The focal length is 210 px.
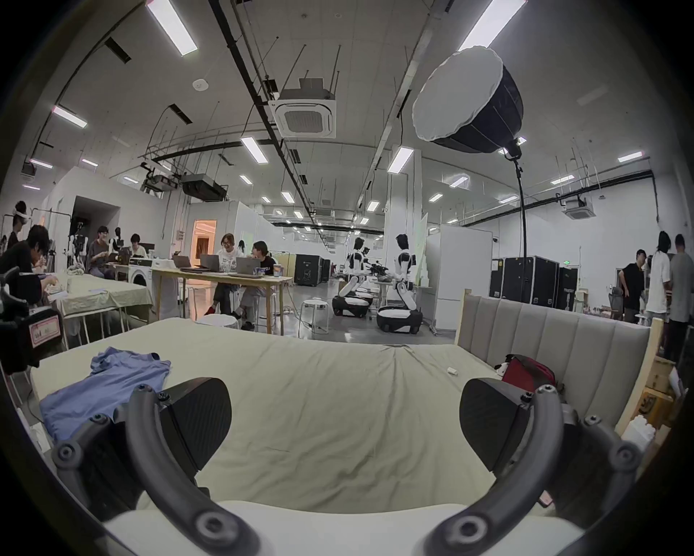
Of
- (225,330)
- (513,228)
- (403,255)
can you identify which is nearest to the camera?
(225,330)

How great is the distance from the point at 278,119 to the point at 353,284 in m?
3.313

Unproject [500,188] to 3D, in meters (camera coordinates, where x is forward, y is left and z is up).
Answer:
(6.335, -6.221, 3.632)

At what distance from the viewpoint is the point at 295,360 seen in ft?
2.870

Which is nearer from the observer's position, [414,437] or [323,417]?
[414,437]

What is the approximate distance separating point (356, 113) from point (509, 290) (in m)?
5.695

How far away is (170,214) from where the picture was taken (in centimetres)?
539.7

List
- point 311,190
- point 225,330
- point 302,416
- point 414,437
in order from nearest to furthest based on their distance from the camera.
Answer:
point 414,437
point 302,416
point 225,330
point 311,190

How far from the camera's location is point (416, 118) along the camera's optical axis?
1.133 m

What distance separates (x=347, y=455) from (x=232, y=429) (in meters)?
0.300

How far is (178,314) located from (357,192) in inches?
294.34

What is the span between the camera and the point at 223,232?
6.234 m

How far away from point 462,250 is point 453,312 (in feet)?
3.394

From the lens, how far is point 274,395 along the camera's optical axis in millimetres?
584

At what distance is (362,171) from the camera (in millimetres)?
6855

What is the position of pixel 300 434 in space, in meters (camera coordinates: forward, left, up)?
(0.427, 0.121, -0.406)

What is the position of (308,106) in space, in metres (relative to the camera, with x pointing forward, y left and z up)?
(2.333, 0.567, 2.541)

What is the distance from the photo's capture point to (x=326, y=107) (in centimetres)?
235.4

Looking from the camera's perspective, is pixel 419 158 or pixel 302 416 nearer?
pixel 302 416

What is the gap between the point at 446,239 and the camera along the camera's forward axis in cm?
304.9

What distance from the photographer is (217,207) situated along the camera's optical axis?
6.211 meters

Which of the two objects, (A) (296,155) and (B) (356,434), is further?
(A) (296,155)

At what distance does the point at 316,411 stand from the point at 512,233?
8.202m
